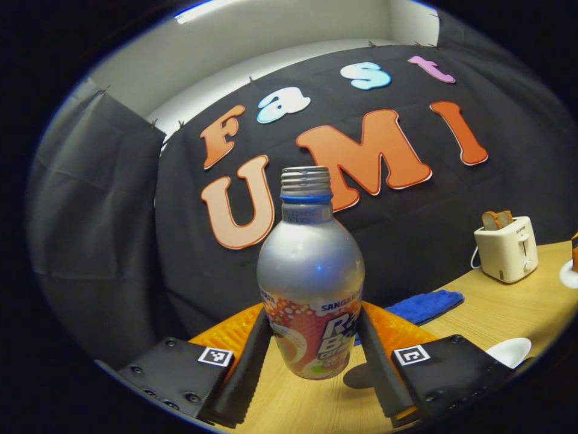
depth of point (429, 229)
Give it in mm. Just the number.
433
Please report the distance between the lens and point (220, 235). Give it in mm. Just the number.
624
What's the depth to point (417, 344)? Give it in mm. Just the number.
63
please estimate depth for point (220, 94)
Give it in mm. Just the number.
950
